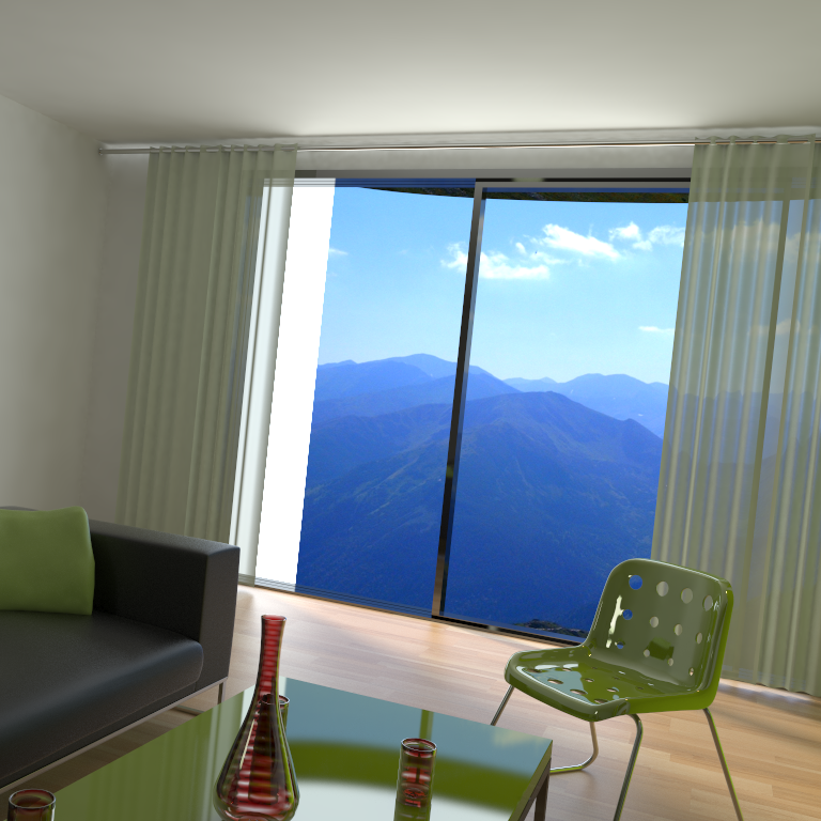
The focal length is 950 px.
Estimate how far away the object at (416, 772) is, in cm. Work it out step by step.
Endpoints: (419, 737), (411, 806)
Physical span ≈ 14.6 cm
Span in pixels = √((419 - 411)² + (806 - 737)²) = 69 px
Depth = focal length × physical span / span in pixels = 950 × 14.6 / 69 = 201.0 cm
